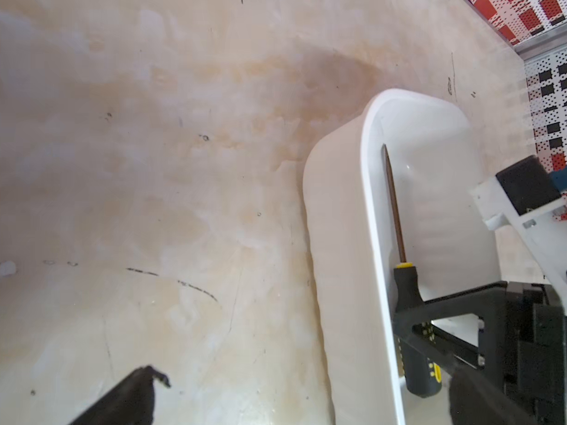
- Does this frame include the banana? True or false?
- False.
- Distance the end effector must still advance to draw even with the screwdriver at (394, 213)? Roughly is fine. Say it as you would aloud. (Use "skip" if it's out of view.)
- Nineteen centimetres.
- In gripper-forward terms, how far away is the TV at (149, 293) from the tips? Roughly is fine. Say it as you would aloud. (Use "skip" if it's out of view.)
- skip
